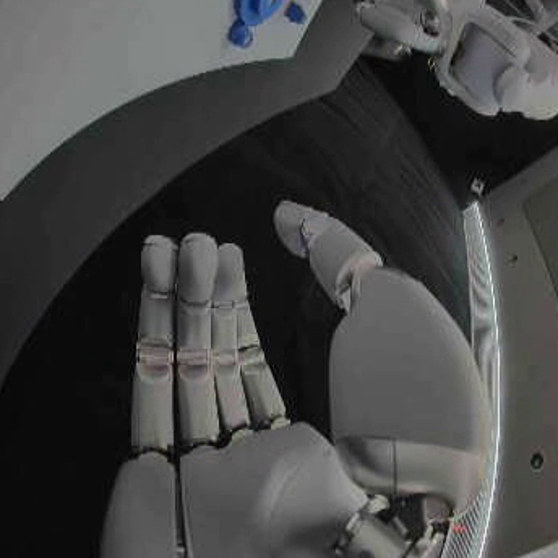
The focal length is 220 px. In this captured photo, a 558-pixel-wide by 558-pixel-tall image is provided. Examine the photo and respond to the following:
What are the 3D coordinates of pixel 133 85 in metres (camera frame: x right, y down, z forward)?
(-0.120, -0.129, 0.133)

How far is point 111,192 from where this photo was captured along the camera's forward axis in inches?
7.71

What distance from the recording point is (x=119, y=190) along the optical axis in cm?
20.7

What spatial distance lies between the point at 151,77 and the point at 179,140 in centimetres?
10.9

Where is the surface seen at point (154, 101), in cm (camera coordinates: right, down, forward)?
(-12.2, -14.0, 17.1)

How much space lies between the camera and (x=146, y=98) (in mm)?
160

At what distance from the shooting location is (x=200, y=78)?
199 millimetres

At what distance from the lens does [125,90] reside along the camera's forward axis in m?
0.130

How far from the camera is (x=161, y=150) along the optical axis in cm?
23.2

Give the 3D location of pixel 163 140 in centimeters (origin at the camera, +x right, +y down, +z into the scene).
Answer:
(-13.8, -13.3, 22.2)

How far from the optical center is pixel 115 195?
207mm

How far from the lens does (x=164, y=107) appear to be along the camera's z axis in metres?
0.189

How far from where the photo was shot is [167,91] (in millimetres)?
176
